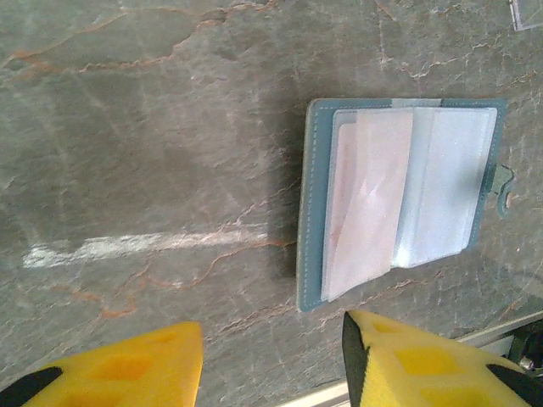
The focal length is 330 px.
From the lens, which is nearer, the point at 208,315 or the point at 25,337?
the point at 25,337

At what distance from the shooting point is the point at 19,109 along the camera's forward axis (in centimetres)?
11.0

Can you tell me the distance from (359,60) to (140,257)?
13.7 centimetres

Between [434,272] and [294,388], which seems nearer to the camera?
[294,388]

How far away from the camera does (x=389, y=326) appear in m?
0.080

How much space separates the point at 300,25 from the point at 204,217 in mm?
94

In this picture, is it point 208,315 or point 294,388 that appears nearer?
point 208,315

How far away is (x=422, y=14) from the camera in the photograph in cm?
16.9

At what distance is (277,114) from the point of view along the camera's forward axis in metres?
0.151

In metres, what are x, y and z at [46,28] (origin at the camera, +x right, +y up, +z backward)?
(-0.072, 0.057, -0.107)

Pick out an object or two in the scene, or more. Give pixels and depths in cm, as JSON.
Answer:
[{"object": "teal cover", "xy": [307, 212], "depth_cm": 14.9}]

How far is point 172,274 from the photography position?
153 millimetres

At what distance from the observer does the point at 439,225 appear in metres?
0.209

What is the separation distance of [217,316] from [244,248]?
0.039 meters

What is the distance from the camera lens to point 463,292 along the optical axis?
26.9 centimetres

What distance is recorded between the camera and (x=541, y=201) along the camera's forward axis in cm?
27.8

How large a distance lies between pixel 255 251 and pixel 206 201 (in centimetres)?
3.8

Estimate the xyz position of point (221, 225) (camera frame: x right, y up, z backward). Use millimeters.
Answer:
(-22, -10, -156)
